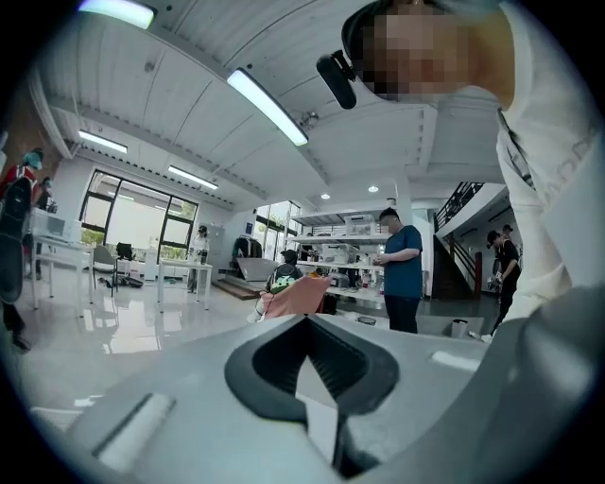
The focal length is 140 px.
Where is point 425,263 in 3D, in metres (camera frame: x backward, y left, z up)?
(-3.262, -3.422, -0.572)

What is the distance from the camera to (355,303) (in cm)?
271.6

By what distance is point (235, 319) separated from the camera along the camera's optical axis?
194.2 cm

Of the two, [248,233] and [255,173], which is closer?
[255,173]

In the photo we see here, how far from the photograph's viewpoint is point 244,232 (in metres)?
5.442

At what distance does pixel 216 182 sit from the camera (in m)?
3.443

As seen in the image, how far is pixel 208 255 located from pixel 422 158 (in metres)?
5.747

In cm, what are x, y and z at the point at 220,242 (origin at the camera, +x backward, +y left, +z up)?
(-437.1, 276.2, 1.4)

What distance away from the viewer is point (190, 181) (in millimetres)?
3334

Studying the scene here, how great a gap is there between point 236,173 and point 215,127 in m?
1.381

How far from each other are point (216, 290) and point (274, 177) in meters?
3.232

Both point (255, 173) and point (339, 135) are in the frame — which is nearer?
point (339, 135)

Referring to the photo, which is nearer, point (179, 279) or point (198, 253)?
point (198, 253)

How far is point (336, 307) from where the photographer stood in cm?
227.1

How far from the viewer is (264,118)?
1.615 m

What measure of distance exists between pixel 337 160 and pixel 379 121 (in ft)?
3.448

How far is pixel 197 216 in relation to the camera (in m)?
4.020

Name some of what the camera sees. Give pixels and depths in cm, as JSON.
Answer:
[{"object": "blue shirt", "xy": [404, 269], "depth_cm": 119.0}]
